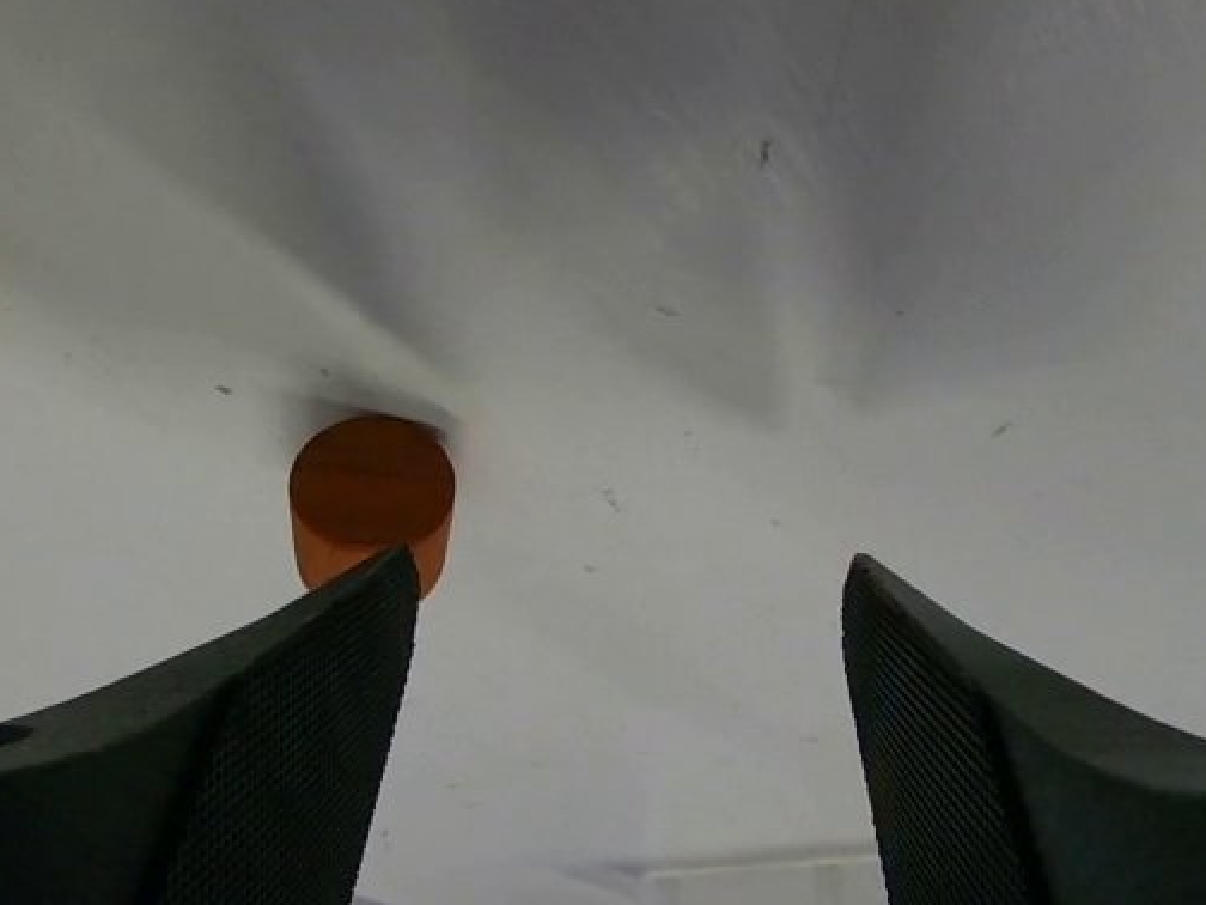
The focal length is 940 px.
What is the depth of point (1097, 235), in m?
0.129
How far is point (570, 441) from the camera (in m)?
0.180
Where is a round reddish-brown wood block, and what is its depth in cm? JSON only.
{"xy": [369, 482], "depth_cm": 17.0}
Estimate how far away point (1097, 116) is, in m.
0.114
